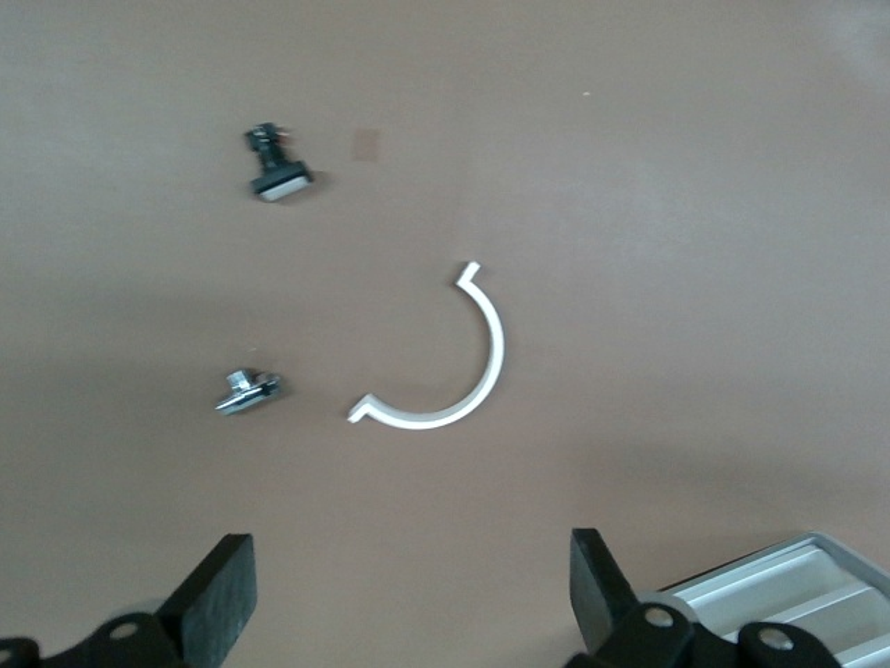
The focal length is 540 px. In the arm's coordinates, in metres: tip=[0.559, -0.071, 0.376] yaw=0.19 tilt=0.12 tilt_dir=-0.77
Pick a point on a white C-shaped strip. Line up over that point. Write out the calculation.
White C-shaped strip: pixel (369, 407)
Spot straight below the gripper: (413, 334)
Gap right in the picture ≈ -0.047 m
Gap up in the picture ≈ -0.068 m
Picture right, in the arm's axes = (cos(yaw), sin(yaw)) = (cos(0.19), sin(0.19)) = (0.982, 0.189)
Picture up, in the arm's axes = (-sin(yaw), cos(yaw)) = (-0.189, 0.982)
Move = gap right × picture right + gap up × picture up = -0.047 × (0.982, 0.189) + (-0.068) × (-0.189, 0.982) = (-0.033, -0.076) m
Target = tip + move = (0.559, -0.071) + (-0.033, -0.076) = (0.526, -0.147) m
Length of the move = √((-0.033)² + (-0.076)²) = 0.083 m
Lined up before moving (within 0.02 m)? 0.083 ≥ 0.02, so no
